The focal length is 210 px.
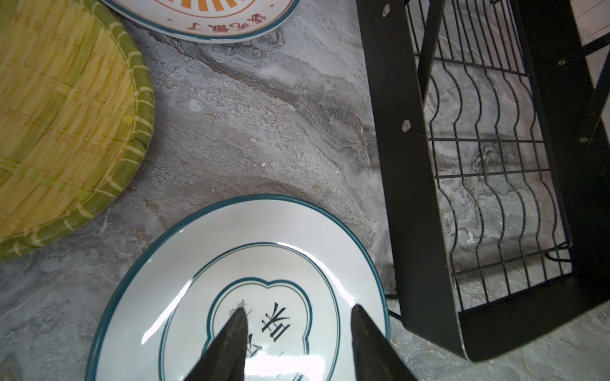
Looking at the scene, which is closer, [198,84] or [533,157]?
[198,84]

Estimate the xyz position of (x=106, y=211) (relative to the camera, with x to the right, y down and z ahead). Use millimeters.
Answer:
(-133, 10, 148)

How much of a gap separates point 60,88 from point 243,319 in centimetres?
18.5

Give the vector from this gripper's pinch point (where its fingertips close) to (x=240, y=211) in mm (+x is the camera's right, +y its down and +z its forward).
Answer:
(-42, -41, 62)

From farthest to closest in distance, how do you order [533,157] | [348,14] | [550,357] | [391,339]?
[533,157], [550,357], [348,14], [391,339]

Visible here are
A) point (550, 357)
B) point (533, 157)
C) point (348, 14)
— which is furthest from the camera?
point (533, 157)

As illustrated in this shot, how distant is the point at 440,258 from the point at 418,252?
0.02 m

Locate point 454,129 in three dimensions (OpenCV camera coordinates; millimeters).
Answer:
(193, -78, 265)

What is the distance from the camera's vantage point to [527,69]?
30.8 cm

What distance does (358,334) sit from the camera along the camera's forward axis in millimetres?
81

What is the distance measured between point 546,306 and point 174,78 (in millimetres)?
386

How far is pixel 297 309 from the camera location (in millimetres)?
174

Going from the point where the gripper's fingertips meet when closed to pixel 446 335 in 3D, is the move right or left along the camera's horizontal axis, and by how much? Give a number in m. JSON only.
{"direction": "right", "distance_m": 0.097}

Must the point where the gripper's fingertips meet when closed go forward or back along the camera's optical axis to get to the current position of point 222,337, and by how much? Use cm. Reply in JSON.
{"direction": "back", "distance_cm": 1.9}

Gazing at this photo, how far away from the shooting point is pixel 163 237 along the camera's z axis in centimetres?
13.5

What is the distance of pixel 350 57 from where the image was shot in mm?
232

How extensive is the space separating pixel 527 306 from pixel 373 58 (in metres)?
0.26

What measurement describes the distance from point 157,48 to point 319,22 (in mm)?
158

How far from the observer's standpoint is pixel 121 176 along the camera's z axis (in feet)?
0.43

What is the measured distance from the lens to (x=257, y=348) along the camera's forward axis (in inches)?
6.33

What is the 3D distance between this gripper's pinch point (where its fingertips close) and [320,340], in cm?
10.2

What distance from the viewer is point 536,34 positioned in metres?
0.29

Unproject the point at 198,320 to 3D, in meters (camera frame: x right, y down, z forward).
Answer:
(-0.071, 0.082, 0.151)

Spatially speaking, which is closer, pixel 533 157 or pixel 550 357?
pixel 550 357

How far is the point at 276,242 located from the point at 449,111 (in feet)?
0.87

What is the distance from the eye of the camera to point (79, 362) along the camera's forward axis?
133 millimetres

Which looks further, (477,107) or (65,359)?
(477,107)
